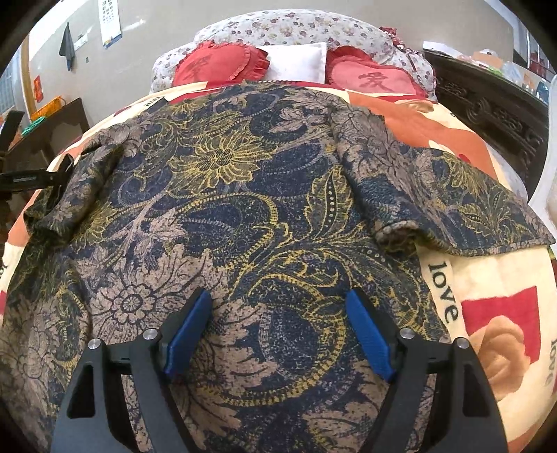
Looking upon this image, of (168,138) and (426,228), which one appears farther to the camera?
(168,138)

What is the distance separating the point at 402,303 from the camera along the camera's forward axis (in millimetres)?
103

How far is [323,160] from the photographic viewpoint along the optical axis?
16.7 centimetres

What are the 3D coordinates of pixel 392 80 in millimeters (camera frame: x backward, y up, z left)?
(-547, 554, -410)

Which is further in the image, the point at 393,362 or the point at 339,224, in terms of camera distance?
the point at 339,224

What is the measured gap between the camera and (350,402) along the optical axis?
0.072m

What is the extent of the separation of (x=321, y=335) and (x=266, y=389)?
0.038m

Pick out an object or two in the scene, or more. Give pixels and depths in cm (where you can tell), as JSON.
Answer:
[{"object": "shirt", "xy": [244, 209], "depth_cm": 15.1}, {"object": "bed blanket", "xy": [487, 279]}]

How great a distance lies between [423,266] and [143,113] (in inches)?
15.89

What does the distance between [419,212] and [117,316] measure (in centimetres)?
20.9

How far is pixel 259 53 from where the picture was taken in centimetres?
52.0

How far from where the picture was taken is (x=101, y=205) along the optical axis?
0.184 metres

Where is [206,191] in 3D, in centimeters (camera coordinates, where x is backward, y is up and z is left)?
(-16.6, 3.4, 5.9)

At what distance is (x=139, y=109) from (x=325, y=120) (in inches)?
13.96

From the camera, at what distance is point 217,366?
86 millimetres

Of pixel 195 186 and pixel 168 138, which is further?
pixel 168 138

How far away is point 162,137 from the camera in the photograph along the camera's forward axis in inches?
8.59

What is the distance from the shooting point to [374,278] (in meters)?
0.113
